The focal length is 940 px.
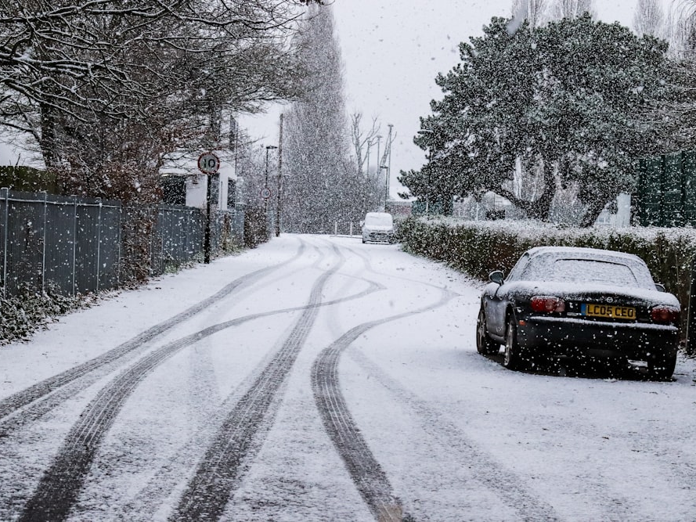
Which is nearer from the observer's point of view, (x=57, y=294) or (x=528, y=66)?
(x=57, y=294)

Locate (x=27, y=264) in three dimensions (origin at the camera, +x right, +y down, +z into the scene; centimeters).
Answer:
(-454, 6, 1324)

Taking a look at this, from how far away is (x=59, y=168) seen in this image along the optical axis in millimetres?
19234

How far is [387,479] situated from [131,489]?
57.0 inches

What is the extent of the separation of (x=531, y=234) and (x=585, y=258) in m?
9.34

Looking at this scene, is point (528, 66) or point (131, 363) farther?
point (528, 66)

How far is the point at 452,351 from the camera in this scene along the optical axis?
39.2 feet

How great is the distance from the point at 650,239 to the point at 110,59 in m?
7.96

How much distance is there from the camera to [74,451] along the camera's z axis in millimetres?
5916

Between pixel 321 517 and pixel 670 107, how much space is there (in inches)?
1300

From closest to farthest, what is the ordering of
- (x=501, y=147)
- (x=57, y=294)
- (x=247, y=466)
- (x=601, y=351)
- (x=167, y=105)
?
1. (x=247, y=466)
2. (x=601, y=351)
3. (x=57, y=294)
4. (x=167, y=105)
5. (x=501, y=147)

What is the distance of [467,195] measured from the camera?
1763 inches

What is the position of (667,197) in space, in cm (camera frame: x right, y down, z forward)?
(784, -156, 2300)

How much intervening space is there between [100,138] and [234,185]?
3368 centimetres

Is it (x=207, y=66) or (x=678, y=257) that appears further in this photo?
(x=207, y=66)

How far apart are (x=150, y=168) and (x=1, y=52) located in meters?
9.37

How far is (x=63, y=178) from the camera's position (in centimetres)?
1834

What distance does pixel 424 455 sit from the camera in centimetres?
608

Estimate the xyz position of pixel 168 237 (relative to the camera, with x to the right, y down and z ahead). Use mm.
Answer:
(-4633, -607, 24147)

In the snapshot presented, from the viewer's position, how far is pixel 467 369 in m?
10.2

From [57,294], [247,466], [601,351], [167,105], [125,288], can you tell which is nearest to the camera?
[247,466]

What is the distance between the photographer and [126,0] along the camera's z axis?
534 inches

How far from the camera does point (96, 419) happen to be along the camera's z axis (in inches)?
273
